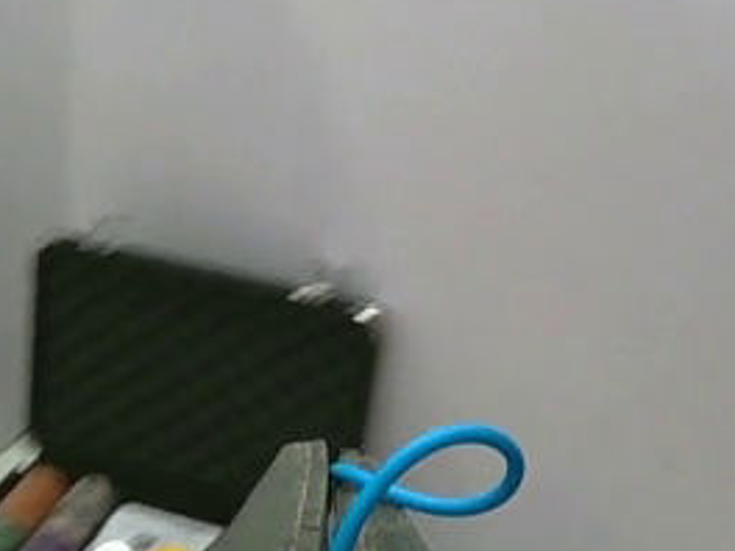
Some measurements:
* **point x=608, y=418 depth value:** 837 millimeters.
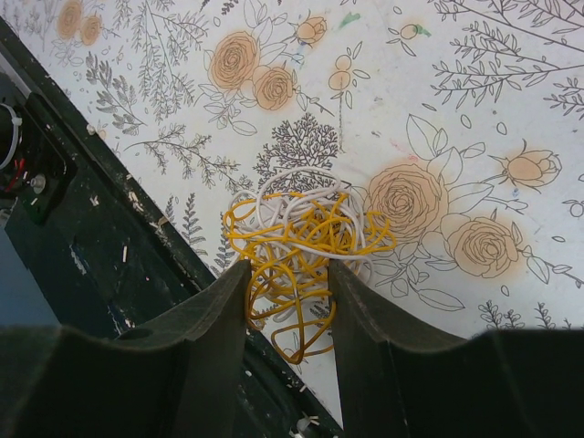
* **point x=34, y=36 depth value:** 364 millimeters.
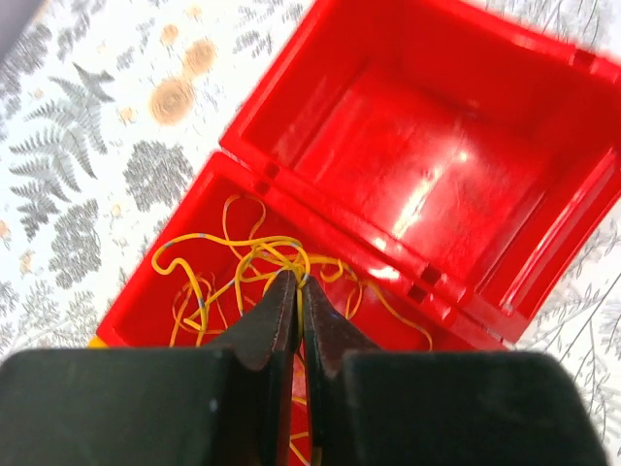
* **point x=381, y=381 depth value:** 32 millimeters.
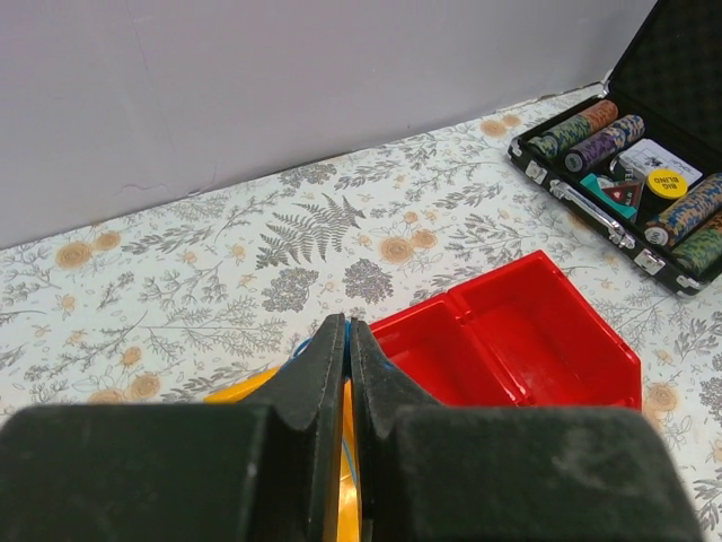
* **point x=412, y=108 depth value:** 637 millimeters.
